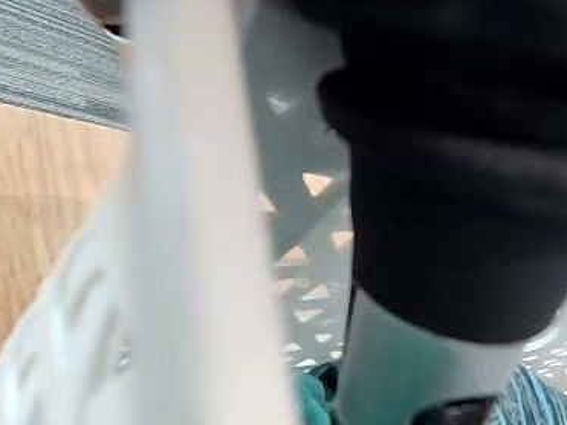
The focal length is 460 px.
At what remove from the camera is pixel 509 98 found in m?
0.042

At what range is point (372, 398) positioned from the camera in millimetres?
61

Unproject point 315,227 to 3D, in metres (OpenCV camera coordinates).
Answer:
(0.007, 0.003, 0.097)

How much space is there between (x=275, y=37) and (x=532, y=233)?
0.036 m

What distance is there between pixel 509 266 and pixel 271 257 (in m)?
0.061

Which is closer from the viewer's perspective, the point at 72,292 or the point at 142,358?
the point at 142,358

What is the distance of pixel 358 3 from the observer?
4.4 cm

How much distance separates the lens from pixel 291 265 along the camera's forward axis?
0.363 feet

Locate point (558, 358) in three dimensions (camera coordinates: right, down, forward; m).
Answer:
(0.140, 0.074, 0.228)

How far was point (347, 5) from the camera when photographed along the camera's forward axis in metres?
0.045

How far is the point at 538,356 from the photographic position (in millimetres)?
219

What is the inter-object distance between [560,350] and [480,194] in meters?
0.229

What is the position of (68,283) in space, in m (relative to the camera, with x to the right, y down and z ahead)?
(-0.035, 0.012, 0.075)

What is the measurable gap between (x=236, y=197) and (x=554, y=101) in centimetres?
3.0

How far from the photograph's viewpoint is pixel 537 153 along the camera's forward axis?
4.1 centimetres

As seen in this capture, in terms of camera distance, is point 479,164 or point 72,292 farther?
point 72,292

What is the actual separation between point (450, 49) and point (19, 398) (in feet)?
0.276

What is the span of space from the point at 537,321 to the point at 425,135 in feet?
0.088

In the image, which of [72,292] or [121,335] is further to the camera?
[72,292]

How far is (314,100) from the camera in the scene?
0.215 feet

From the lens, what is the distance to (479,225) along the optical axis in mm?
45
